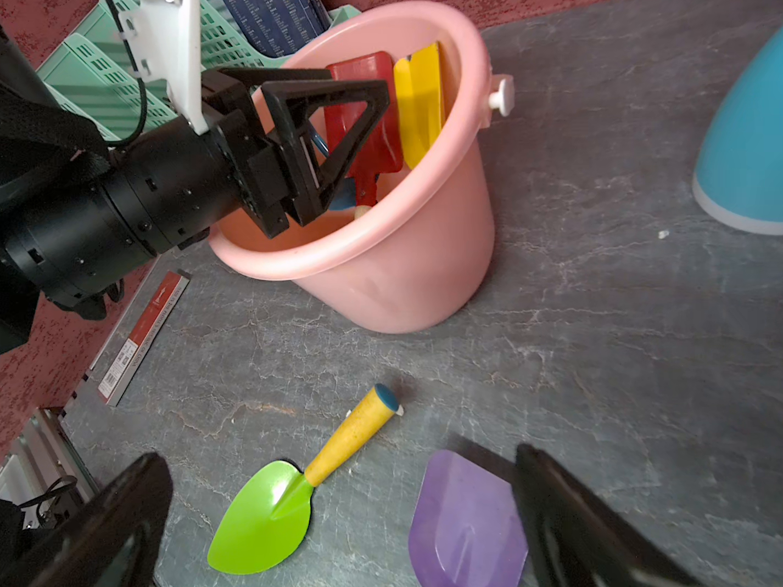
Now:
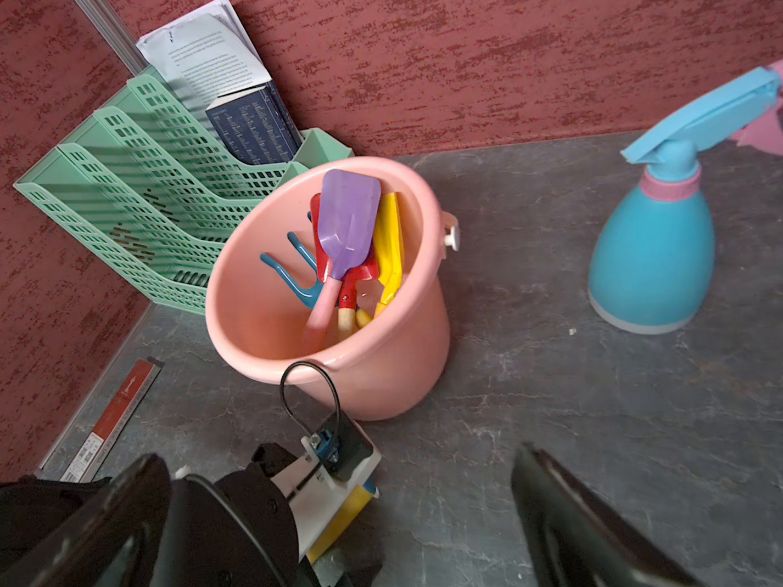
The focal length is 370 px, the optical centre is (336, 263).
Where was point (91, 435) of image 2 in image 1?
[128, 341]
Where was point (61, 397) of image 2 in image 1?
[104, 307]
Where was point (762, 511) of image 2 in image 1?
out of view
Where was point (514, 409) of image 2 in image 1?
[573, 327]
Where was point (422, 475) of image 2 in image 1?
[453, 396]
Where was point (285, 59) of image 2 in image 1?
out of view
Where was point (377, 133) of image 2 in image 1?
hidden
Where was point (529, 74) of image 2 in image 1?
out of view
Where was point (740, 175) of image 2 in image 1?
out of view
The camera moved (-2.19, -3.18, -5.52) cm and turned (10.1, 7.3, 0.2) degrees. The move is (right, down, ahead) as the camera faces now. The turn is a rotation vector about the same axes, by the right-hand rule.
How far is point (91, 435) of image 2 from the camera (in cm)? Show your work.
In image 1: (128, 341)
Lens distortion: small, but non-square pixels can throw off triangulation
Depth by eye ≈ 53.8 cm
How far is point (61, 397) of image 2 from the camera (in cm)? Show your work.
In image 1: (104, 307)
Lens distortion: small, but non-square pixels can throw off triangulation
Depth by eye ≈ 66.0 cm
